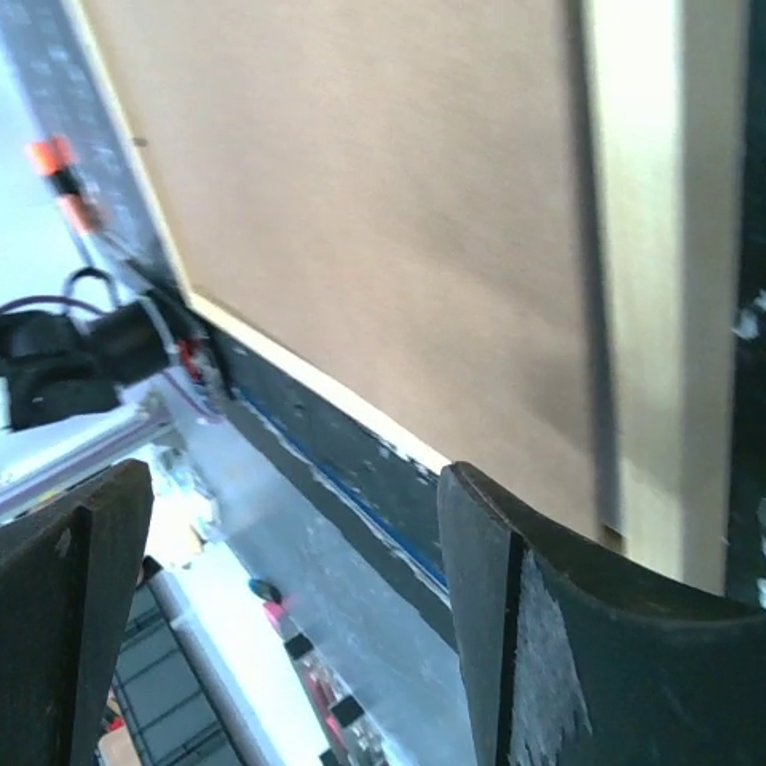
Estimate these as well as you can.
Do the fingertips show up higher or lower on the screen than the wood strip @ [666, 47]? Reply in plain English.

In the camera image, the fingertips appear lower than the wood strip @ [666, 47].

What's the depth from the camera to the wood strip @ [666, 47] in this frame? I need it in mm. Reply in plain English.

The distance from the camera to the wood strip @ [666, 47] is 107 mm.

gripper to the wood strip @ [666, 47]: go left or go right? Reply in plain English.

To center on the wood strip @ [666, 47], the arm must translate right.

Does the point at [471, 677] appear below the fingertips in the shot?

Yes.

